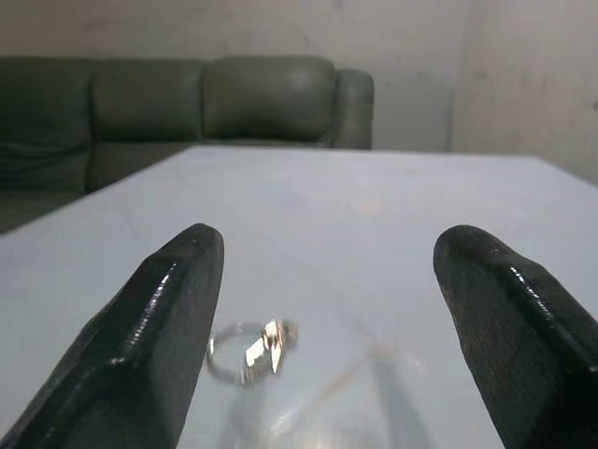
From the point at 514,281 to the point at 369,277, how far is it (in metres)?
0.273

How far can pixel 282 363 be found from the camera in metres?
0.236

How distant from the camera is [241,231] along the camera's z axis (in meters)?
0.432

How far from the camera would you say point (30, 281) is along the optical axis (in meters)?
0.325

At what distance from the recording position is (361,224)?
454 mm

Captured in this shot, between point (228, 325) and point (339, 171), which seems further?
point (339, 171)

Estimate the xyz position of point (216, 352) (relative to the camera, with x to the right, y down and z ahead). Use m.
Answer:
(-0.053, 0.085, 0.244)

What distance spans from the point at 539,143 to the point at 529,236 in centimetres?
68.2

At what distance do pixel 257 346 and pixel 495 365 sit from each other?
0.643 feet

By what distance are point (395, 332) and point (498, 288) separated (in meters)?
0.208

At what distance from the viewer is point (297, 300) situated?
0.991ft

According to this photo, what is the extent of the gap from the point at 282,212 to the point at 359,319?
0.232m

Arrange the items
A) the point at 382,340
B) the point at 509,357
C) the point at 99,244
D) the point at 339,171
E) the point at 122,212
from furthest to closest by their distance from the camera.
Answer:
the point at 339,171
the point at 122,212
the point at 99,244
the point at 382,340
the point at 509,357

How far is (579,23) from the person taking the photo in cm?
86.0

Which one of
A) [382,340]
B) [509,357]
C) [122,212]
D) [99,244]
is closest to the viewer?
[509,357]

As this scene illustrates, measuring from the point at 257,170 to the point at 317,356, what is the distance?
62.2cm

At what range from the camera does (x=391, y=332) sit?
0.874 feet

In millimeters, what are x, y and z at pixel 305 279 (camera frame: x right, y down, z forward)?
(6, 53, 336)

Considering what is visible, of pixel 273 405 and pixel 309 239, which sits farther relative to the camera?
pixel 309 239

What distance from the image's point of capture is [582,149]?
0.841 meters

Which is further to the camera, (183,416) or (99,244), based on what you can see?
(99,244)

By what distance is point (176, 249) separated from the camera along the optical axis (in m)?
0.079

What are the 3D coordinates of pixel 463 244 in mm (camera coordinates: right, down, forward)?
(39, 6, 89)
